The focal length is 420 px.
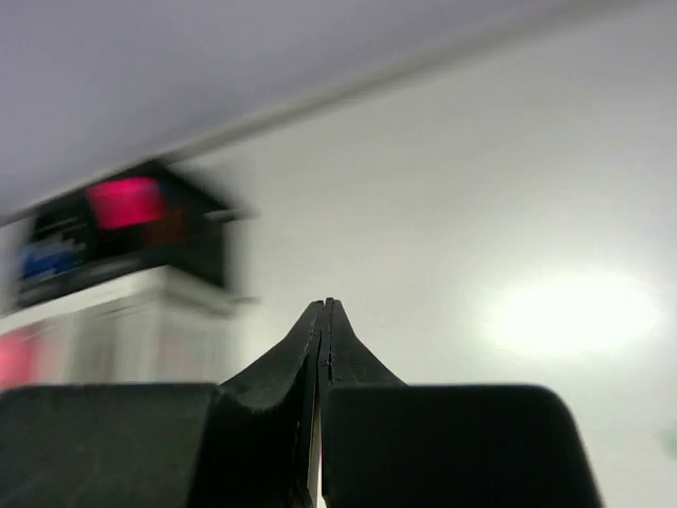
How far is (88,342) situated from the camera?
34.7 cm

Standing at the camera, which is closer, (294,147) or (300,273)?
(300,273)

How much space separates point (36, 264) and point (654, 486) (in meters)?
0.508

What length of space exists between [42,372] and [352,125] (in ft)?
1.177

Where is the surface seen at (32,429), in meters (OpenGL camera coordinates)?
(-0.024, -0.013, -0.032)

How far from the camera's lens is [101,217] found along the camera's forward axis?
344mm

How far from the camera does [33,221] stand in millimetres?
401

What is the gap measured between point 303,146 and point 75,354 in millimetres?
296

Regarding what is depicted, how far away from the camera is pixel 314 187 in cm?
43.9

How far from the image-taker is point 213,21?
40.4 centimetres

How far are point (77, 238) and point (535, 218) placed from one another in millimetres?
394

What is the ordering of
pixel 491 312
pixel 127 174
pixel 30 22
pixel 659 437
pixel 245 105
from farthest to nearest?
pixel 245 105
pixel 30 22
pixel 127 174
pixel 491 312
pixel 659 437

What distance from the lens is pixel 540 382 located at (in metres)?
0.296

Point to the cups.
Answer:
(116,318)

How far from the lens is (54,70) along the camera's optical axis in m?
0.444

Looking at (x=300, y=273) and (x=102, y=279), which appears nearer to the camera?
(x=102, y=279)

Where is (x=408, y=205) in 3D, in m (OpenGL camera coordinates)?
(0.063, 0.047, -0.387)

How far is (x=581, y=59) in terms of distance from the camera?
0.366 meters
